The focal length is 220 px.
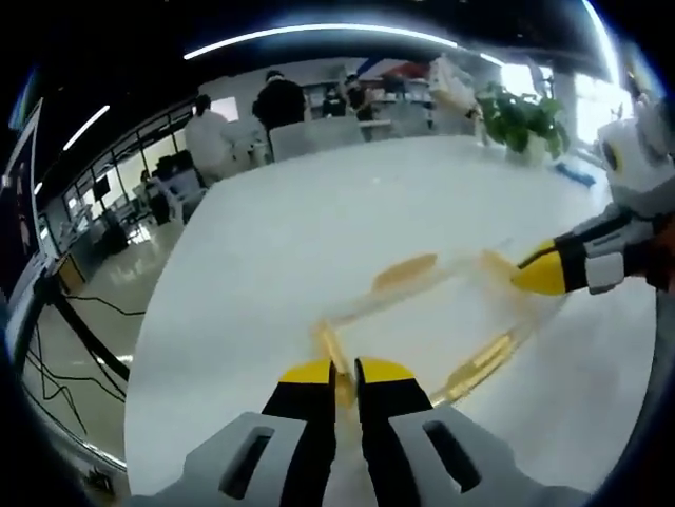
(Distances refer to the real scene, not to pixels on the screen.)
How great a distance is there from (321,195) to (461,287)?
1.062ft

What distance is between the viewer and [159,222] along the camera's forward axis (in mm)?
2441

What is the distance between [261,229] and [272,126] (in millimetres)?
1685

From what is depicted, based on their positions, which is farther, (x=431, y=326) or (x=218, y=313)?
(x=218, y=313)

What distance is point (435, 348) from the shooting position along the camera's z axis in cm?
14.8

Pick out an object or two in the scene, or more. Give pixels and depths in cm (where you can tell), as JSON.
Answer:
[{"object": "clear plastic food container", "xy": [422, 317]}, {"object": "green plant", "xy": [522, 121]}, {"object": "white table", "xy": [316, 222], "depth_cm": 34.0}, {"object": "table stand people", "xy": [280, 100], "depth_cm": 147.2}]

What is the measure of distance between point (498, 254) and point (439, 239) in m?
0.077

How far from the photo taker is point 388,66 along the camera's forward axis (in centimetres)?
299.8

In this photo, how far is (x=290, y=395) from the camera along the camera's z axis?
7.1 centimetres

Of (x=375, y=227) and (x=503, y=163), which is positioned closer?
(x=375, y=227)

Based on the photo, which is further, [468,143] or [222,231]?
[468,143]

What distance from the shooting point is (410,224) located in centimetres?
29.6

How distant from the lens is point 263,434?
0.049 meters

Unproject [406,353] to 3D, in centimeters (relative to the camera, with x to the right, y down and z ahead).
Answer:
(4.6, 7.3, 15.0)

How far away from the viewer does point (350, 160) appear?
687 millimetres

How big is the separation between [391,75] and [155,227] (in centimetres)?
479.1

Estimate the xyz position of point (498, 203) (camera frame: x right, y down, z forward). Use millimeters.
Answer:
(273, -90, 319)

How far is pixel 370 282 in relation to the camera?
217 millimetres
